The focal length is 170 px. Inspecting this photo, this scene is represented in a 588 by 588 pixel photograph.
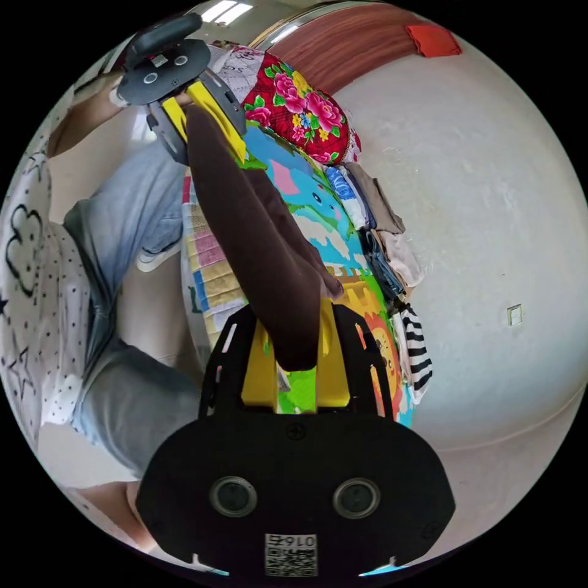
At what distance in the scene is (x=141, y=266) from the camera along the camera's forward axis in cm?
51.3

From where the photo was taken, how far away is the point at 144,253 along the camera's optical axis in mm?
460

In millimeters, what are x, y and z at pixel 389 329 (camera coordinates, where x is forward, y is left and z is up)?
(614, -365, -116)

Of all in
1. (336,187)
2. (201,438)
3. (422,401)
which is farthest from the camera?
(422,401)

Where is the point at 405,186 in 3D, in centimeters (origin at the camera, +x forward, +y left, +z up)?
(73.3, -61.7, 63.3)

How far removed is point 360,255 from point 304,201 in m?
0.31

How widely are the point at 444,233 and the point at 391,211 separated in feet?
1.03

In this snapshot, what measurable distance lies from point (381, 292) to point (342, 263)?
0.30 m

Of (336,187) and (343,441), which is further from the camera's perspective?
(336,187)

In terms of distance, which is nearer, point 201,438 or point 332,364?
point 201,438

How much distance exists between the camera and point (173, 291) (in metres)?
0.64

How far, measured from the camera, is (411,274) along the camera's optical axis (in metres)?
0.66

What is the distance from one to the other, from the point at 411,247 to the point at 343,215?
1.514 feet

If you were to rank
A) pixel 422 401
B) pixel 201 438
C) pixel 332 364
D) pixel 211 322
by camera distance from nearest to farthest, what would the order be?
pixel 201 438
pixel 332 364
pixel 211 322
pixel 422 401

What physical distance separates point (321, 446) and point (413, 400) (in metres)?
0.78

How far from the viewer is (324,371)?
0.07 metres

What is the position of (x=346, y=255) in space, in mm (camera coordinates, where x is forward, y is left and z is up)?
(547, -169, 147)

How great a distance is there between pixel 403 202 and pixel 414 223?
5.41 inches

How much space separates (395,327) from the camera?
2.035ft

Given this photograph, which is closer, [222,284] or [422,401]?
[222,284]

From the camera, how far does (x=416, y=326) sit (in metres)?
0.69

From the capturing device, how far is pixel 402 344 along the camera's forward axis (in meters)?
0.59

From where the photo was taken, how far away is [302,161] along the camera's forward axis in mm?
586
